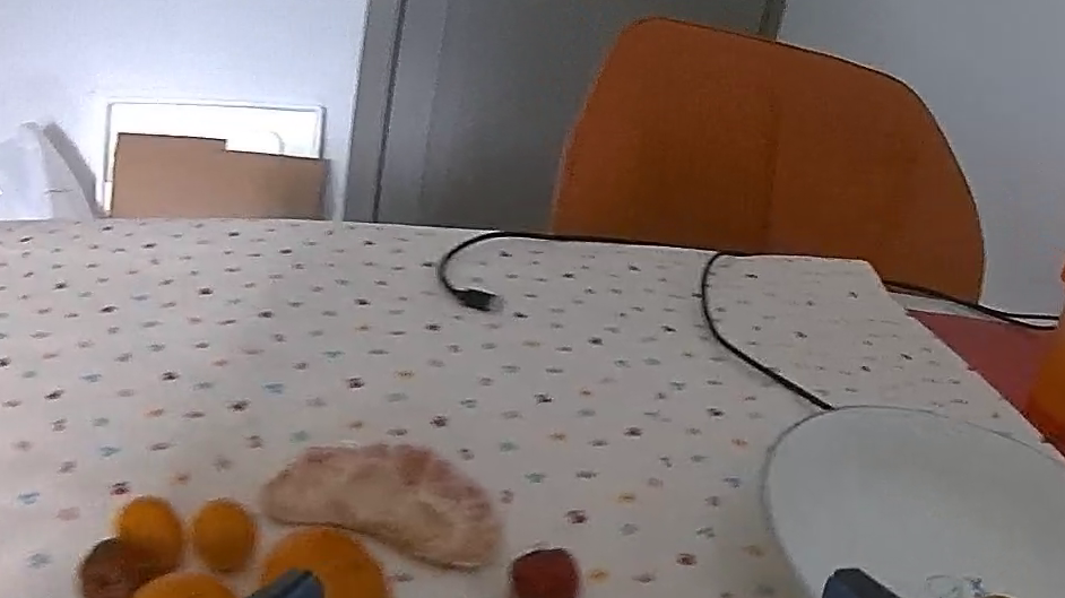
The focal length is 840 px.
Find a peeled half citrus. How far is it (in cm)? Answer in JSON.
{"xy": [389, 502], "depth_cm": 30.3}
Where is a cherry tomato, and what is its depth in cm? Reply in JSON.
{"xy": [544, 581], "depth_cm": 27.7}
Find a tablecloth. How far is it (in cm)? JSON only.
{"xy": [248, 361], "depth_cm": 38.4}
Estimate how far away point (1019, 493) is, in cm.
36.9
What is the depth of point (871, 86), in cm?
84.8
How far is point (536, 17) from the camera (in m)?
1.64
